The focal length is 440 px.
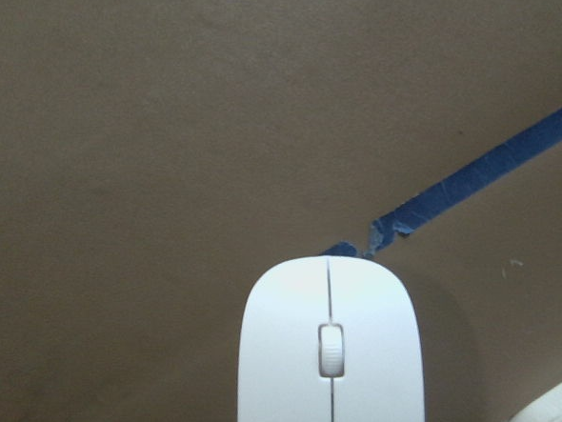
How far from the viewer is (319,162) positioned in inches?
6.03

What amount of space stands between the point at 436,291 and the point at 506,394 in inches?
1.82

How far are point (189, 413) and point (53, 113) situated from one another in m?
0.114

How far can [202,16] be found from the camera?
15.1cm

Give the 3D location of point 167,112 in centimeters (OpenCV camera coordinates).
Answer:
(-3.9, -3.3, 15.2)

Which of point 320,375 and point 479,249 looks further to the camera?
point 479,249

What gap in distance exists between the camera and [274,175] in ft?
0.503

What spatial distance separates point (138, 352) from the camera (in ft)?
0.509

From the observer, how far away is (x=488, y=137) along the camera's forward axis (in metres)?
0.153

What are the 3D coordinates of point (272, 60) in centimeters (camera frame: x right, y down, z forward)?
(-0.3, -5.1, 15.2)

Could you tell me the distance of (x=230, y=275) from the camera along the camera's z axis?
0.507 feet

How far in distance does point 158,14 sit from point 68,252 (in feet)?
0.285

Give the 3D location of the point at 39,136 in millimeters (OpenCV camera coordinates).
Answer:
(-82, -25, 152)

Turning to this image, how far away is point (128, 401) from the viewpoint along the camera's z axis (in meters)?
0.156

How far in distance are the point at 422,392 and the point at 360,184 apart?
0.069m

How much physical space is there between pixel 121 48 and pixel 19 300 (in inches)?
3.69

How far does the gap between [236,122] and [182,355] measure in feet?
0.274

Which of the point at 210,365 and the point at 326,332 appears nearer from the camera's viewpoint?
the point at 326,332

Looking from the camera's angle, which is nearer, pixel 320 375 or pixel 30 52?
pixel 320 375

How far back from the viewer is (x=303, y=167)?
0.503ft

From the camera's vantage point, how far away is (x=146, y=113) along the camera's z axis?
0.152m
